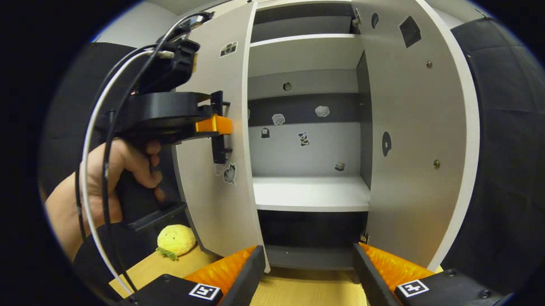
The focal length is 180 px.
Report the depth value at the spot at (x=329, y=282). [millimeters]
386 mm
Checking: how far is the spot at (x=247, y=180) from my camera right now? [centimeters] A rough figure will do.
32 cm
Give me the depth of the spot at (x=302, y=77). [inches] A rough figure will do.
24 in
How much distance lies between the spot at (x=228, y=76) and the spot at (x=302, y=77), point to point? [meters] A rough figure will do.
0.39 m
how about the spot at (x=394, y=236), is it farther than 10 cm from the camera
yes
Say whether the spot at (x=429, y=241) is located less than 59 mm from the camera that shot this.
no
